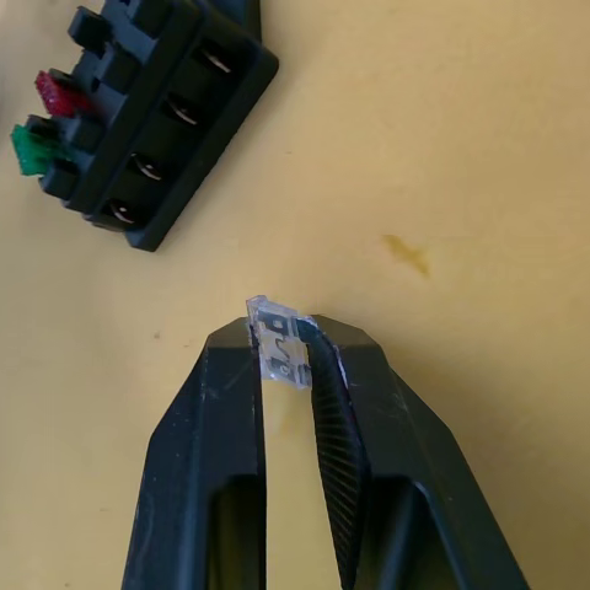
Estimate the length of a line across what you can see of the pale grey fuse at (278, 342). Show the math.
Real size ≈ 1.7 cm
Endpoints: (273, 303), (284, 381)
Apparent size = sqrt((284 - 273)^2 + (381 - 303)^2) = 79 px
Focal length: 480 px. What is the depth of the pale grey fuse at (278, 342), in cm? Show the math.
Distance from the camera = focal length * real size / apparent size = 480 * 1.7 / 79 = 10.3 cm
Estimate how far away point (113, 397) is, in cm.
14.9
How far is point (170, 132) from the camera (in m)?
0.125
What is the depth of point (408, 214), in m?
0.092
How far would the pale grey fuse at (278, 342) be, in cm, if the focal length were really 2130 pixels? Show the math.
Distance from the camera = focal length * real size / apparent size = 2130 * 1.7 / 79 = 45.8 cm
